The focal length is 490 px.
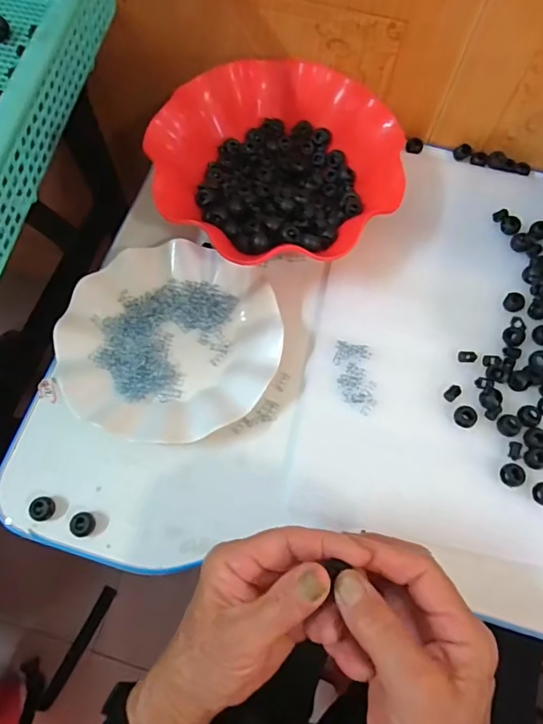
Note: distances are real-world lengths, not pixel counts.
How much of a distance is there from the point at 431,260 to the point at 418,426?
0.165m

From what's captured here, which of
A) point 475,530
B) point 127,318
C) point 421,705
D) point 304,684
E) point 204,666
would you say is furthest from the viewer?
point 304,684

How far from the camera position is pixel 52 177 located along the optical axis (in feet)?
1.814

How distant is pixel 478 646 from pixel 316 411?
199 millimetres

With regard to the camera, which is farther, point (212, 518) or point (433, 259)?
point (433, 259)

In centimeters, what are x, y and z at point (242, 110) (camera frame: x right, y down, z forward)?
(-3.0, -25.5, 49.5)

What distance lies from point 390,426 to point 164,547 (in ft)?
0.658

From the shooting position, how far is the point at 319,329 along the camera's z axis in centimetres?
43.5

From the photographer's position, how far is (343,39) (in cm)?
45.7

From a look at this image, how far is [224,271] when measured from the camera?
0.444 meters

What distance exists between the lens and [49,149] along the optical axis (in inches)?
14.12

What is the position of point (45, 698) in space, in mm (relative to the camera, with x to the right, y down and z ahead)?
(-397, 590, 854)

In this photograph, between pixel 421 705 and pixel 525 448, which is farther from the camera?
pixel 525 448

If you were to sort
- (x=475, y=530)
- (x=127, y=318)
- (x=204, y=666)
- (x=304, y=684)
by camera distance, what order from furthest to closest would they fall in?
(x=304, y=684), (x=127, y=318), (x=475, y=530), (x=204, y=666)

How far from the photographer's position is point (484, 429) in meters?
0.397

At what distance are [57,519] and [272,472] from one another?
0.170m

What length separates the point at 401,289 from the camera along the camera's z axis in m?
0.449

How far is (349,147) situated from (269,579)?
0.406 metres

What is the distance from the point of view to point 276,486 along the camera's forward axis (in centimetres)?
38.9

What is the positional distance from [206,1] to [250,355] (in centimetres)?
35.1

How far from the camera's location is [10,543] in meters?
1.056

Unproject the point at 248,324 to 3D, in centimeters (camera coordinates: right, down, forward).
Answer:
(-2.0, -3.2, 42.3)

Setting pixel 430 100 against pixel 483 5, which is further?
pixel 430 100
